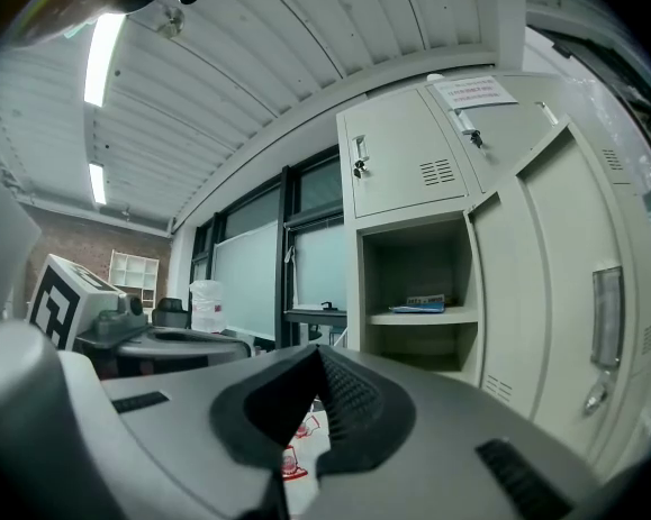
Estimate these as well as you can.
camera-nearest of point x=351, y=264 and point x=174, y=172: Point x=351, y=264
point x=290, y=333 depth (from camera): 1.5 meters
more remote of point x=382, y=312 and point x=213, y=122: Point x=213, y=122
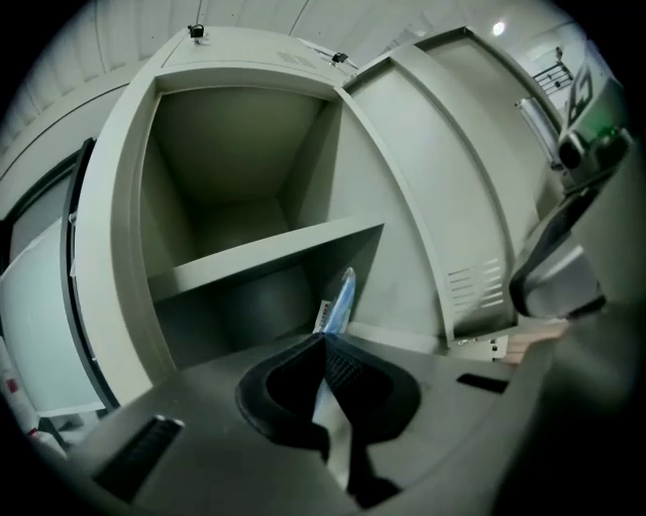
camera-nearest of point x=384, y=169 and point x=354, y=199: Point x=384, y=169
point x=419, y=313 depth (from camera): 0.2 meters
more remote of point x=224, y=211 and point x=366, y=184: Point x=224, y=211
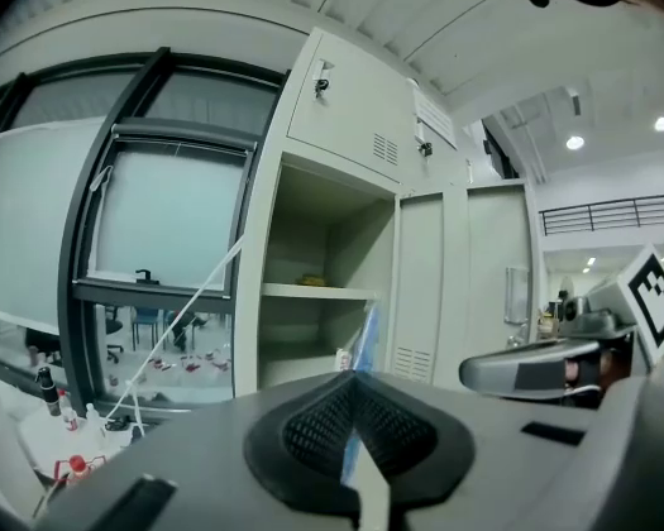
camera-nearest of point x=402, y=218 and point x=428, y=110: Point x=402, y=218
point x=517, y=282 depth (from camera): 0.2 meters
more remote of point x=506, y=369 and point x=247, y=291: Point x=247, y=291
